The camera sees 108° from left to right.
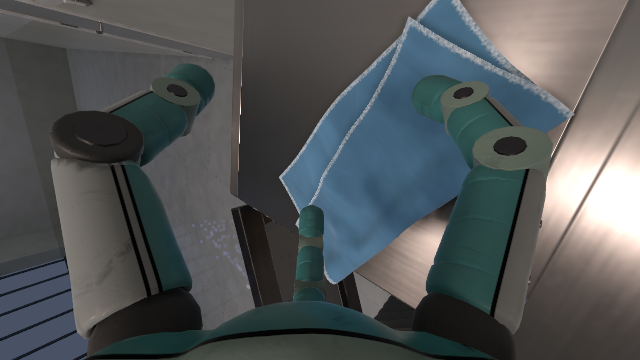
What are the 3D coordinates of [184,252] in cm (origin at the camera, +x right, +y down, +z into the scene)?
(-228.8, 122.4, 400.4)

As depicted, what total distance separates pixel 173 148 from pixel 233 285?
7.125 ft

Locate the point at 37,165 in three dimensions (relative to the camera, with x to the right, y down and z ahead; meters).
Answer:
(-9.283, -0.476, 7.792)

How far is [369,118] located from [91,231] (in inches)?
8.08

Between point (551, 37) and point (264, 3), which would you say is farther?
point (264, 3)

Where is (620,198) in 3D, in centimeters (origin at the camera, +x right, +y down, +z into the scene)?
(17.4, 1.1, 13.8)

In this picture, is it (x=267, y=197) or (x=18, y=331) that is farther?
(x=18, y=331)

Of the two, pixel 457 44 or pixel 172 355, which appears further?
pixel 457 44

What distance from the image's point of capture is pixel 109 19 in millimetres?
1211

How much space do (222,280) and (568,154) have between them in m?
3.73

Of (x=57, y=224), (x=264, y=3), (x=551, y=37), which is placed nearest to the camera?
(x=551, y=37)

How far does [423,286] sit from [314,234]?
132mm

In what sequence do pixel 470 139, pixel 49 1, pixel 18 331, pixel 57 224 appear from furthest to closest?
pixel 57 224 → pixel 18 331 → pixel 49 1 → pixel 470 139

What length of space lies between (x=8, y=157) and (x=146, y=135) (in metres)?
11.96

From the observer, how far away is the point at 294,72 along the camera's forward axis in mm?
274

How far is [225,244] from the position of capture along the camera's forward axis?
3028mm

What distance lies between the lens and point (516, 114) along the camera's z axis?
5.84 inches

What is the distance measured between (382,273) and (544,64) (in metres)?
0.21

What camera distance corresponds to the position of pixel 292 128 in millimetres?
291

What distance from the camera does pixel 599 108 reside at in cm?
13.7

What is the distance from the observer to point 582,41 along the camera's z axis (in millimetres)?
136

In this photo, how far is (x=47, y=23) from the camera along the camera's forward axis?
5.862 feet

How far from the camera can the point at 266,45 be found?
29.5cm
